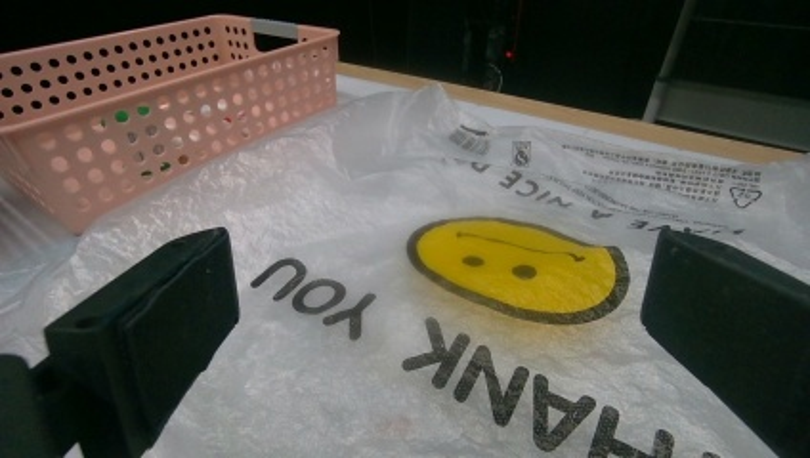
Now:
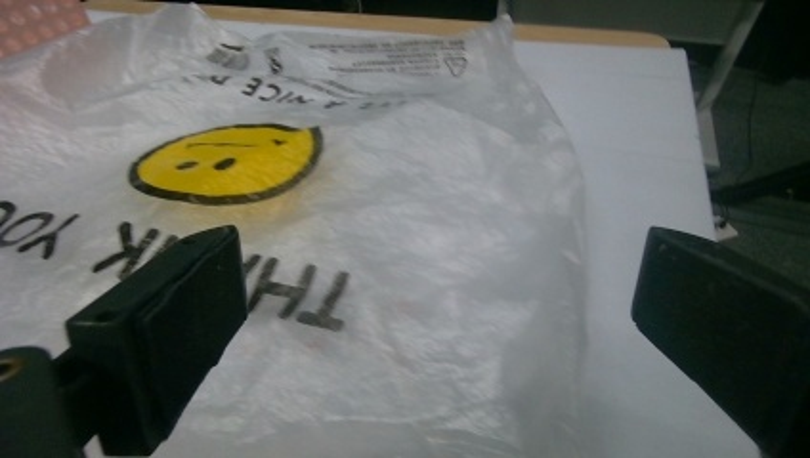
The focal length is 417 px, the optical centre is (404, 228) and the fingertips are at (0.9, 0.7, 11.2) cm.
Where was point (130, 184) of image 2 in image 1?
[417, 269]
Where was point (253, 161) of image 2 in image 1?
[554, 274]
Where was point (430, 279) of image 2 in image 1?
out of view
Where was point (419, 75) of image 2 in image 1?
[691, 198]
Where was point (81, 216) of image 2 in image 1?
[377, 297]
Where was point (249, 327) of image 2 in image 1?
out of view
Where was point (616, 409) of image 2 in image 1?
out of view
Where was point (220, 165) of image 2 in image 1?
[516, 270]
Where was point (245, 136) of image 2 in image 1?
[520, 236]
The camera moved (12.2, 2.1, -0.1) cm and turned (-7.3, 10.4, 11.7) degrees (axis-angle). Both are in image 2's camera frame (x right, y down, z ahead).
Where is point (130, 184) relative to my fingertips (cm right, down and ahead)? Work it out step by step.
Match in image 1: (417, 269)
Lens distortion: small
Corrected for the turn = (417, 269) rotated by (7.3, -10.4, -11.7) degrees = (344, 220)
Disparity in x = 344 - 130 = 214 px
Pixels from centre = 344 - 404 = -60 px
Depth = (focal length · move right - pixels from centre · move ahead) / disparity = (417 · 12.2 - (-60) · (-0.1)) / 214 = (5087.4 - 6) / 214 = 5081.4 / 214 = 23.7 cm
Right of the camera ≈ -15.7 cm
Down from the camera ≈ -2.6 cm
From the fingertips = (right, down, depth) - fingertips = (-15.7, -2.6, 23.7) - (0.9, 0.7, 11.2) = (-16.6, -3.3, 12.5) cm
If I closed now, would that point be between the fingertips? no
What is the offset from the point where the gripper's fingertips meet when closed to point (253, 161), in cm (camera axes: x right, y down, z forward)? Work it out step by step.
Match in image 1: (554, 274)
Lens distortion: small
Corrected for the turn = (554, 274) rotated by (7.3, -10.4, -11.7) degrees = (474, 198)
Disparity in x = 474 - 253 = 221 px
Pixels from centre = 474 - 404 = 70 px
Depth = (focal length · move right - pixels from centre · move ahead) / disparity = (417 · 12.2 - 70 · (-0.1)) / 221 = (5087.4 - (-7)) / 221 = 5094.4 / 221 = 23.1 cm
Right of the camera = (x - centre x) · depth / focal length = (253 - 404) · 23.1 / 417 = -8.4 cm
Down from the camera = (y - centre y) · depth / focal length = (161 - 228) · 23.1 / 417 = -3.7 cm
From the fingertips = (right, down, depth) - fingertips = (-8.4, -3.7, 23.1) - (0.9, 0.7, 11.2) = (-9.3, -4.4, 11.9) cm
If I closed now, would that point be between the fingertips? no
